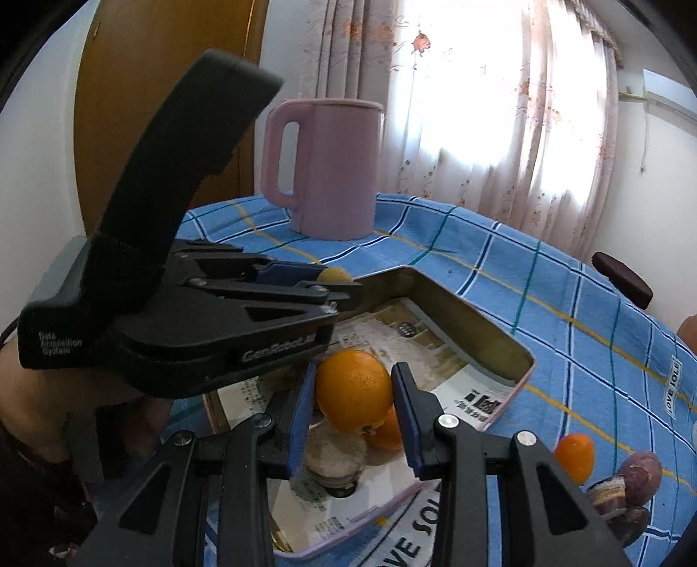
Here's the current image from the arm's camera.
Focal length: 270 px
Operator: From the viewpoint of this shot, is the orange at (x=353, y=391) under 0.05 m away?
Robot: No
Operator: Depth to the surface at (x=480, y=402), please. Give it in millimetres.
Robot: Close to 171 mm.
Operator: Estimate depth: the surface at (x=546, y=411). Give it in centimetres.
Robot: Close to 16.5 cm.
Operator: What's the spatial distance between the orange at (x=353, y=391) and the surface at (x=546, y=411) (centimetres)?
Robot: I'd say 18.1 cm.
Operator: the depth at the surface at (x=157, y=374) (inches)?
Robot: It's about 2.1 in away.
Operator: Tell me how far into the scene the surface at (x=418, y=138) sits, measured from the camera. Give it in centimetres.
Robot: About 89.5 cm.
